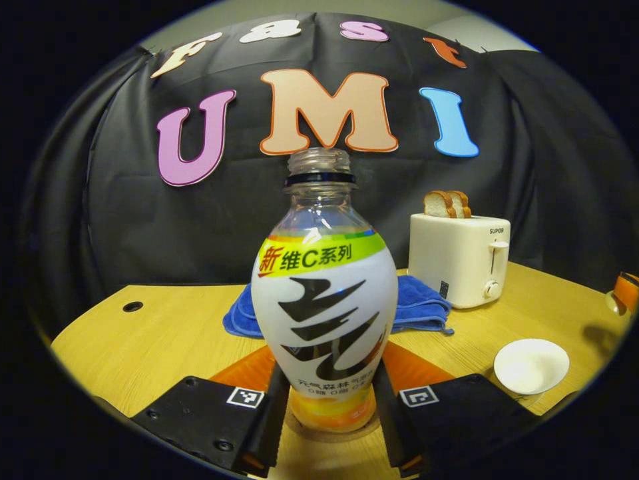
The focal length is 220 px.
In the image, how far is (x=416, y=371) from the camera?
0.079m

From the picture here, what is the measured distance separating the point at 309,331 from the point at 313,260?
0.092 ft

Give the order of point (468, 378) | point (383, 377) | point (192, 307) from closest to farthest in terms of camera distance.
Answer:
point (468, 378), point (383, 377), point (192, 307)

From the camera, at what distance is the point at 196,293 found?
1.447 feet

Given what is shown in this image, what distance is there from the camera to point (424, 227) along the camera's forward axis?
1.329 ft

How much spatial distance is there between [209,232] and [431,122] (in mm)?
798

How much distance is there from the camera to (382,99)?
50.2 centimetres

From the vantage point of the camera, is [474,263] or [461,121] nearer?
[474,263]

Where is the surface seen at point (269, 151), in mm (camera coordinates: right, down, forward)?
(-131, -259, 497)

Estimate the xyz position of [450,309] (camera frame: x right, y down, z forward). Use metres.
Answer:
(0.225, 0.135, 0.299)

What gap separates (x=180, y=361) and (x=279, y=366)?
224 millimetres

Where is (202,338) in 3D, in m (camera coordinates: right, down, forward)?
(-0.185, 0.170, 0.261)

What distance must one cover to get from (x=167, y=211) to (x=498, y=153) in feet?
3.773

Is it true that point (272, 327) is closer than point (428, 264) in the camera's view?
Yes

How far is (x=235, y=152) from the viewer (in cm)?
51.3

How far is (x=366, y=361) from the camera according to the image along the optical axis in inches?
3.03

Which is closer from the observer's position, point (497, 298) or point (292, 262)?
point (292, 262)

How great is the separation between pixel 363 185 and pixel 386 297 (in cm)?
54.4

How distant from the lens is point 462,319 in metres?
0.268

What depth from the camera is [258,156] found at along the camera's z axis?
0.518 meters

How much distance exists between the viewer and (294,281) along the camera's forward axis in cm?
6.7

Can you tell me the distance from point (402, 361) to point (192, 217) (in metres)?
0.643

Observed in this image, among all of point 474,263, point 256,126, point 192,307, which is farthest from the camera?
point 256,126
